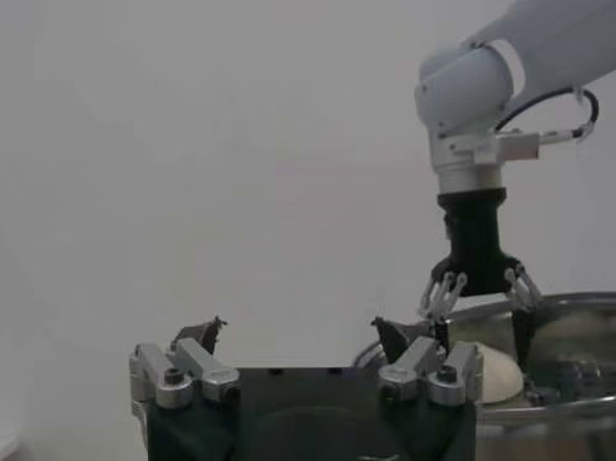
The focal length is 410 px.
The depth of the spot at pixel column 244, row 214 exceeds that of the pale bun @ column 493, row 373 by 26.3 centimeters.
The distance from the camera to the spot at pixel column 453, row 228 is 42.5 centimeters.
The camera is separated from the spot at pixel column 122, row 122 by 67.0 centimeters.
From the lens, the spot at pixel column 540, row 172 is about 72.1 centimeters away.
